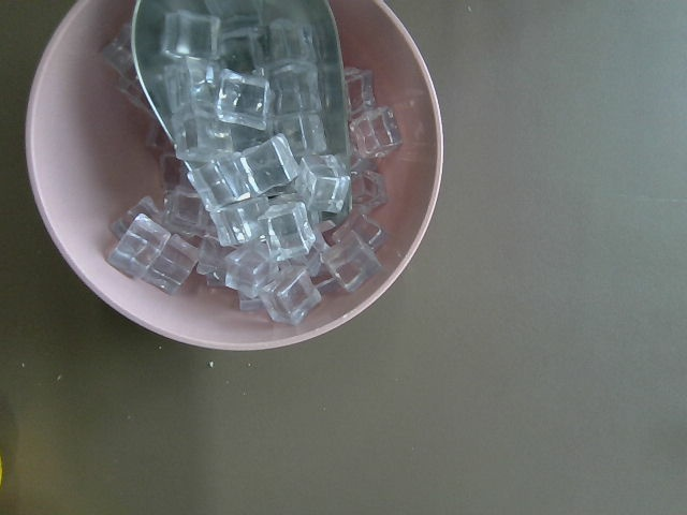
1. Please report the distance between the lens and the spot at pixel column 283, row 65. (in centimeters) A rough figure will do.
Depth: 25 cm.
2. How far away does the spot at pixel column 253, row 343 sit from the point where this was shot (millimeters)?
Looks like 246 mm.
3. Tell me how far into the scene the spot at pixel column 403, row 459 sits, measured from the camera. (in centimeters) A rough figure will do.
Estimated at 36 cm.
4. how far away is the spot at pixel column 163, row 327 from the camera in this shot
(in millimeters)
Around 244 mm.
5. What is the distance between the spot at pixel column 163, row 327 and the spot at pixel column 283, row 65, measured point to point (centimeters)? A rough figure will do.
roughly 14 cm
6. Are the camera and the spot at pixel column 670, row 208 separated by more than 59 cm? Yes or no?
No
